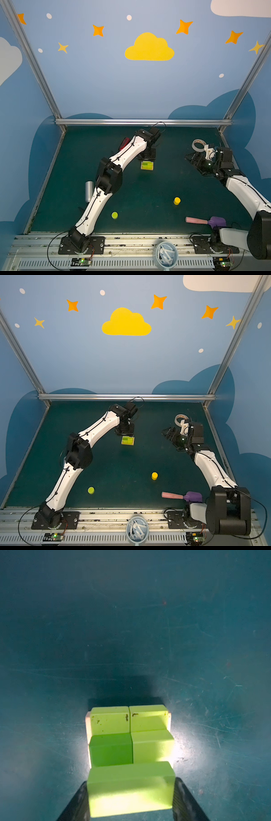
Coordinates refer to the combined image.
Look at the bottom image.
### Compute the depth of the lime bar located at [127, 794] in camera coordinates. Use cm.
8.6

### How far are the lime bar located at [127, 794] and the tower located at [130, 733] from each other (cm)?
4.1

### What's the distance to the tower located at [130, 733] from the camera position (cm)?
12.0

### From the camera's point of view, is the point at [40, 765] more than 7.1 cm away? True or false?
true

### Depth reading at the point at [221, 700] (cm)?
15.6

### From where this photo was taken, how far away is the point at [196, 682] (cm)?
14.9

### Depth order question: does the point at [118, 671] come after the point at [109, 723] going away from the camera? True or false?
true

